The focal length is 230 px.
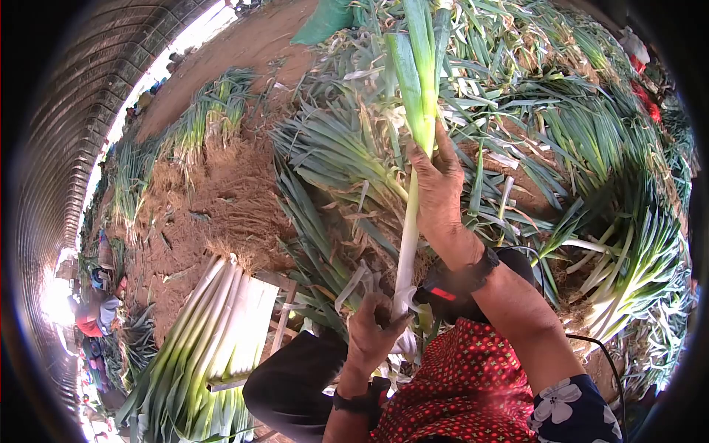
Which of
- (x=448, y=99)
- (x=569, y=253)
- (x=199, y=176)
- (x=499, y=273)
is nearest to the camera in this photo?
(x=499, y=273)

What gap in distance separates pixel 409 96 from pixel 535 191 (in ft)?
2.729

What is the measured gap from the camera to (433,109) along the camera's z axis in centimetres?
27.5

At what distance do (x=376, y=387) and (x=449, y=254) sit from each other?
0.883 feet

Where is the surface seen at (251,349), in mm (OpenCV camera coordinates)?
(-352, 387, 587)

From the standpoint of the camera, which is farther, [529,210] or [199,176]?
[199,176]

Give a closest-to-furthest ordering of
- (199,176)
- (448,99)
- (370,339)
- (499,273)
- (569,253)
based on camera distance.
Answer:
(499,273)
(370,339)
(569,253)
(448,99)
(199,176)

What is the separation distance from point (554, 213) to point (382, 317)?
34.25 inches

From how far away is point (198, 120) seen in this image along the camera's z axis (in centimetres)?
126.9

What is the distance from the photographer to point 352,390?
0.285 m

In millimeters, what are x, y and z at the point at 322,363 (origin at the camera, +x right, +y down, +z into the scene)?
(-105, 366, 535)

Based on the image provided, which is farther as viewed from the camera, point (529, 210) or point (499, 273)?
point (529, 210)

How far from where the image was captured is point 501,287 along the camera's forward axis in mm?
236

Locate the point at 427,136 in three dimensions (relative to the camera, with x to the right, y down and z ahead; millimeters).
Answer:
(90, -125, 279)

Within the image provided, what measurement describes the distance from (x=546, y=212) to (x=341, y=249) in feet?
2.824

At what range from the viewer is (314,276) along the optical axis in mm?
856

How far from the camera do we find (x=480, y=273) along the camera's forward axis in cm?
24.7

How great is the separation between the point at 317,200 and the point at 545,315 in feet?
2.967

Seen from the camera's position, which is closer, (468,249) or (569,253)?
(468,249)

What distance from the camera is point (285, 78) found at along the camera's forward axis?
1488 millimetres

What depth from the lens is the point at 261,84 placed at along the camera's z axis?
5.159ft

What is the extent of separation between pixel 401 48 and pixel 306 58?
6.169 ft

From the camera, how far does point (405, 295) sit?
34.0 centimetres
